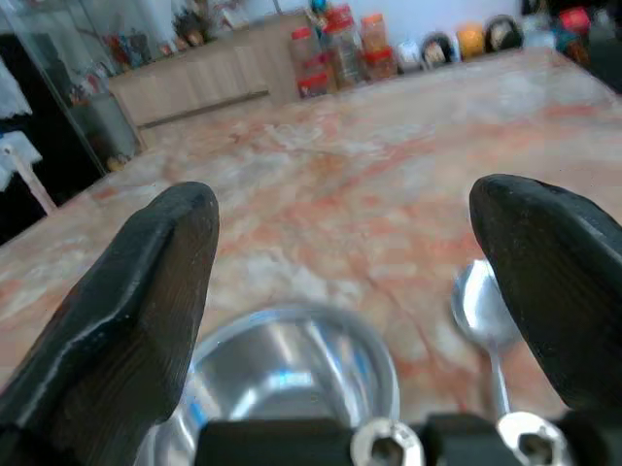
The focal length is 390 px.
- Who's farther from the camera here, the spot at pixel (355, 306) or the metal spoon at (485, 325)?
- The spot at pixel (355, 306)
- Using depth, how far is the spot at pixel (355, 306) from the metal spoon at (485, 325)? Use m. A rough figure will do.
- 0.09 metres
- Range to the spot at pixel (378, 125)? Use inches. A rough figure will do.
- 24 inches
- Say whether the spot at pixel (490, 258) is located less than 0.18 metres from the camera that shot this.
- Yep
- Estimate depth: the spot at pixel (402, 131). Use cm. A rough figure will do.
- 56 centimetres
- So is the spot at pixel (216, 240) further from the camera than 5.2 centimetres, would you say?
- Yep
